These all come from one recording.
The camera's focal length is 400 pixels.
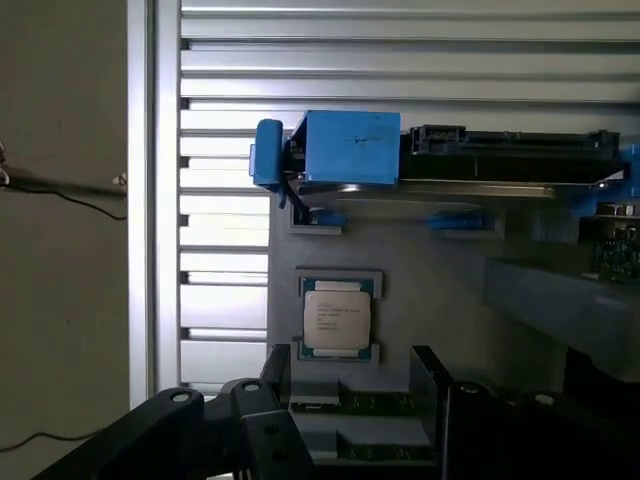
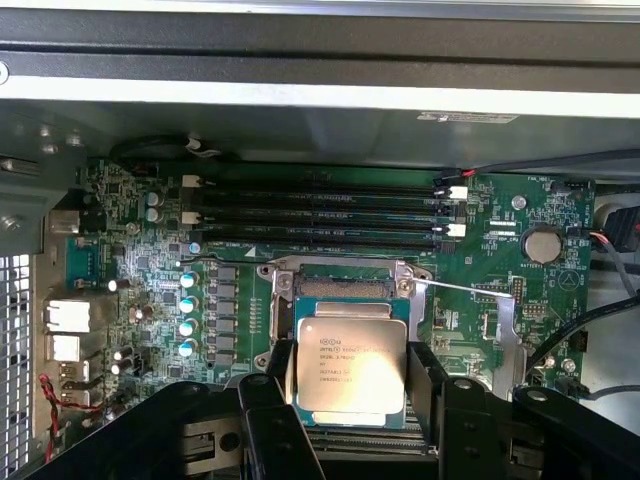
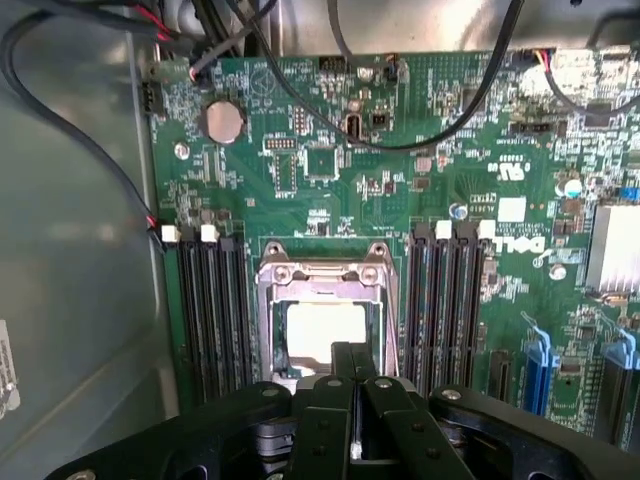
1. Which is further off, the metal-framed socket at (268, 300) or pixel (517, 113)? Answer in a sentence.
Depth comparison of the metal-framed socket at (268, 300) and pixel (517, 113): the farther is the metal-framed socket at (268, 300).
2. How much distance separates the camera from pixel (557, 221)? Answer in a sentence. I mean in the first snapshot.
From the lens, pixel (557, 221) is about 238 millimetres away.
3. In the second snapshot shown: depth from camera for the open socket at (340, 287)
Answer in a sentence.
From the look of it, the open socket at (340, 287) is 229 millimetres from the camera.
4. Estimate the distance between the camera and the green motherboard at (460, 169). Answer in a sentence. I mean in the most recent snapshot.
The camera's distance to the green motherboard at (460, 169) comes out to 195 millimetres.
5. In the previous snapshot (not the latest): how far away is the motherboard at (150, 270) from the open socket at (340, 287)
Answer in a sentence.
The Euclidean distance from the open socket at (340, 287) to the motherboard at (150, 270) measures 116 millimetres.
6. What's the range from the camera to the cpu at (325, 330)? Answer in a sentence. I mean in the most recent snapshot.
The cpu at (325, 330) has a depth from the camera of 213 millimetres.
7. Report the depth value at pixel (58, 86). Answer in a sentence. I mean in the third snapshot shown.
The distance from the camera to pixel (58, 86) is 141 millimetres.
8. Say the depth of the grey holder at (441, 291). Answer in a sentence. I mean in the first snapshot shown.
The camera is separated from the grey holder at (441, 291) by 262 millimetres.
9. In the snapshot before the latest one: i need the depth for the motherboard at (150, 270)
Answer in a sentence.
Relative to the camera, the motherboard at (150, 270) sits at a depth of 239 millimetres.
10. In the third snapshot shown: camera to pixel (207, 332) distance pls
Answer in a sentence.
Pixel (207, 332) appears at a camera distance of 223 millimetres.
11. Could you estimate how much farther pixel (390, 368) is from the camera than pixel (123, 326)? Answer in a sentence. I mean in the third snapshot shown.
Pixel (390, 368) is farther from the camera than pixel (123, 326) by 34 millimetres.
